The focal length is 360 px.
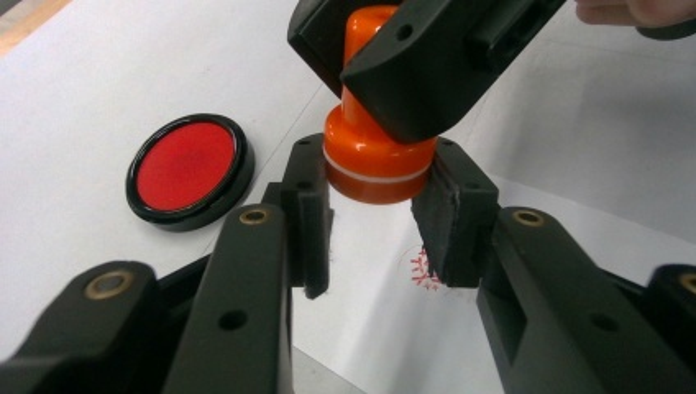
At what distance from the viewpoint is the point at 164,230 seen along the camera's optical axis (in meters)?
0.180

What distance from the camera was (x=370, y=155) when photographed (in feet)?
0.260

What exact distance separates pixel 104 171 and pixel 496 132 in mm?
225

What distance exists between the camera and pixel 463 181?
8.0cm

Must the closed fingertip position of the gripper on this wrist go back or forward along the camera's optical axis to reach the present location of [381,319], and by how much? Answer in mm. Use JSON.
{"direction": "forward", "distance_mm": 35}

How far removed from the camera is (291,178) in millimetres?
76

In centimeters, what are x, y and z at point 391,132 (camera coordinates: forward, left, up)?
(7.0, -0.8, 1.3)

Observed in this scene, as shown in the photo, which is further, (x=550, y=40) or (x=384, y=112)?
(x=550, y=40)

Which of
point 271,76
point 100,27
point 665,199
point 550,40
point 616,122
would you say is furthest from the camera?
point 100,27

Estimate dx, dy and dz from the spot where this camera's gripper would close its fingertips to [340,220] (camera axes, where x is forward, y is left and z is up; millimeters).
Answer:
(60, 8, -16)

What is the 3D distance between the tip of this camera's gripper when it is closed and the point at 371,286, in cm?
6.0

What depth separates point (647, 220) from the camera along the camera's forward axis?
0.462 ft

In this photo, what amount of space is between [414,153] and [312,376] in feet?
0.334

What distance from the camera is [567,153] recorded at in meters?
0.162

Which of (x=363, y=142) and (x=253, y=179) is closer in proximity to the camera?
(x=363, y=142)

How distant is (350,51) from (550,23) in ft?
0.630

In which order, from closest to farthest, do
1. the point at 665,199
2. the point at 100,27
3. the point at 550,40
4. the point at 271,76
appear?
the point at 665,199 → the point at 550,40 → the point at 271,76 → the point at 100,27

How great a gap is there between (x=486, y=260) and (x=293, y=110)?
157 mm

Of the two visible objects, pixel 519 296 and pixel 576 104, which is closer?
pixel 519 296

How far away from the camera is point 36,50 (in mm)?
303

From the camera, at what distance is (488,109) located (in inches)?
7.16

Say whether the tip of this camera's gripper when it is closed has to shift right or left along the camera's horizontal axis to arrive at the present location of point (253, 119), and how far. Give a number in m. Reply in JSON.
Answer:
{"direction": "left", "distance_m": 0.061}

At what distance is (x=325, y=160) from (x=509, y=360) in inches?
2.23

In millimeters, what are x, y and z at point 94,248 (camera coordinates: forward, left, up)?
(188, 135, -27)

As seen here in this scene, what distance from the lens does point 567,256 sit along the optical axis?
2.53 inches

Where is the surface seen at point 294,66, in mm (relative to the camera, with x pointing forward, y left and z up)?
(227, 34, 83)
